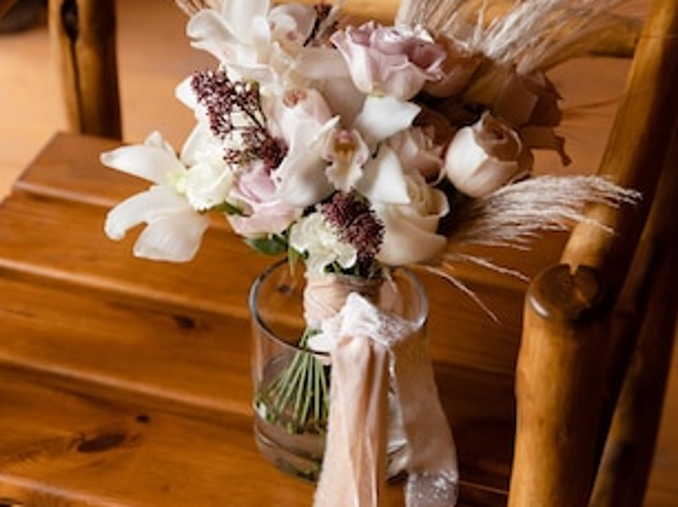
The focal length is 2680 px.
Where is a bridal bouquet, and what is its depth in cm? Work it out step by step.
Pixel: (366, 107)
Endpoints: (105, 156), (588, 49)
Span in the image = √((588 - 105)² + (156 - 49)²) = 495 px
Real span ≈ 35.3 cm
Depth = focal length × real span / span in the image = 2680 × 35.3 / 495 = 191.1 cm
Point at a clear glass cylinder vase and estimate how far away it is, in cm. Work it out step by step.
Pixel: (311, 366)
Endpoints: (282, 470), (337, 275)
Span in the image = √((337 - 282)² + (470 - 275)²) = 203 px
Real span ≈ 15.5 cm
Depth = focal length × real span / span in the image = 2680 × 15.5 / 203 = 204.6 cm
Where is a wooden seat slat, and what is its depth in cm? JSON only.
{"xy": [149, 477], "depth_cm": 205.0}
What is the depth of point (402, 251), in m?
1.89
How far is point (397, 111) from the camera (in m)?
1.87
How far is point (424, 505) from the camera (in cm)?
202.5
